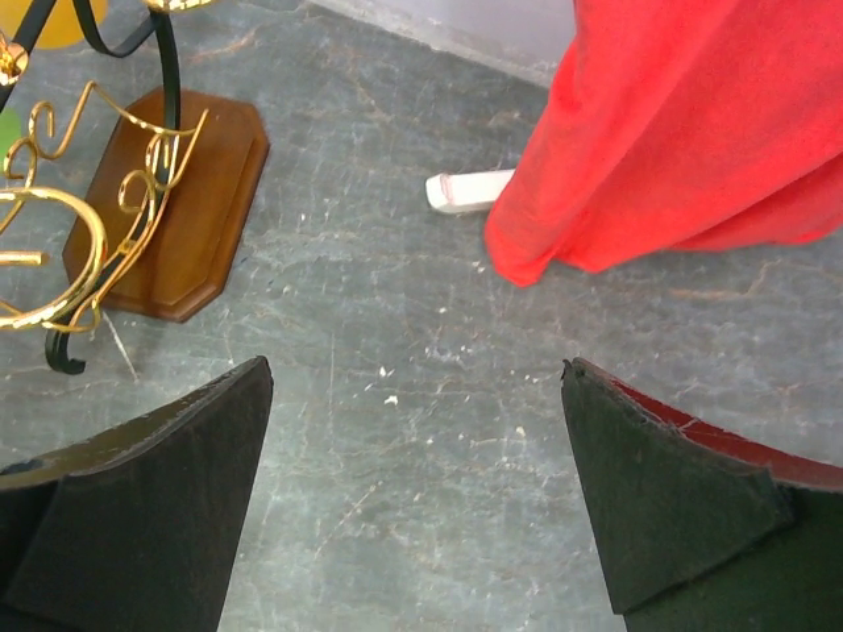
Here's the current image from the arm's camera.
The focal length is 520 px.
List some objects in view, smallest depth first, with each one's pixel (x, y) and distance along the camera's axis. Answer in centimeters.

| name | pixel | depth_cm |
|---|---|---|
| red cloth | [710, 125] | 28.7 |
| brown wooden plaque | [186, 265] | 43.1 |

